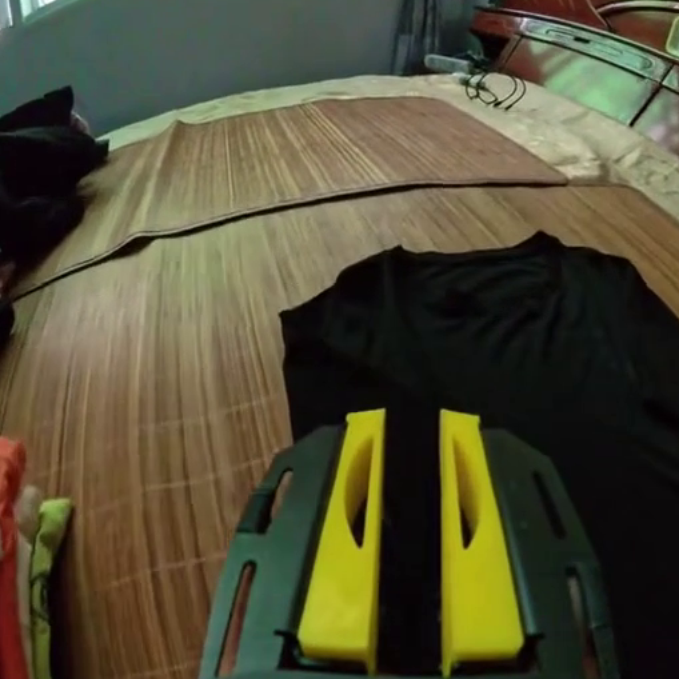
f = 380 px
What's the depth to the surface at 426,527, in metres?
0.232 m
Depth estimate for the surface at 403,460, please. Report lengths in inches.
10.6 in
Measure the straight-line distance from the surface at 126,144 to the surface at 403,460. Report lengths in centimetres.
115.1 cm
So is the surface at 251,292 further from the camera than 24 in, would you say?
No
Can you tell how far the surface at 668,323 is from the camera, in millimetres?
357 mm
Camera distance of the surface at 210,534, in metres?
0.245 m
